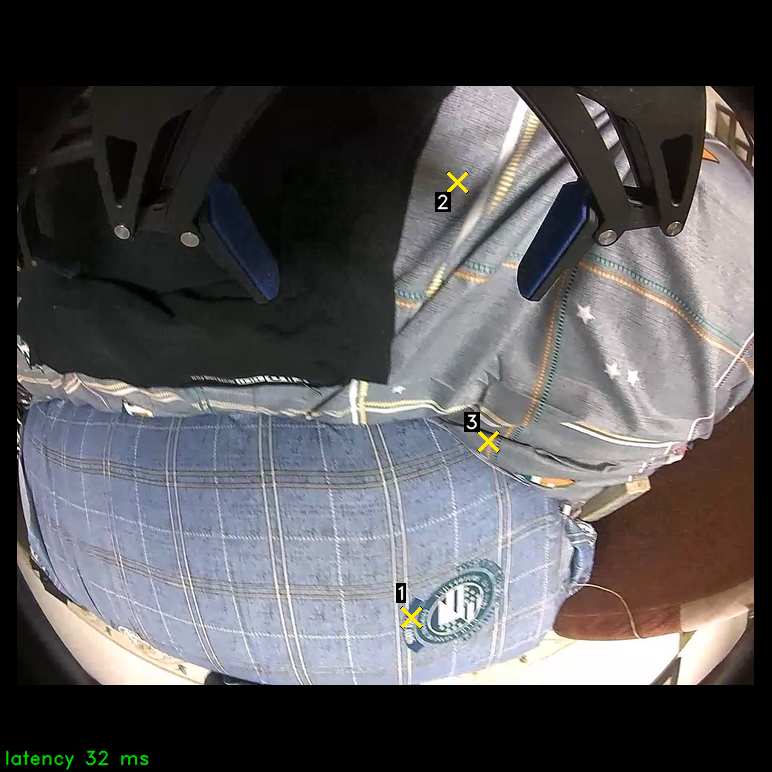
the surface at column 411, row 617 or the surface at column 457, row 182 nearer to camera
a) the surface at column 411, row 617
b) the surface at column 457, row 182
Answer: b
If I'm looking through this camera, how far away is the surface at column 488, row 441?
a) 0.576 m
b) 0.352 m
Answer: b
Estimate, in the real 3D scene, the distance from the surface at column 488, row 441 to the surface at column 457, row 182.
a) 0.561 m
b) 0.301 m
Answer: b
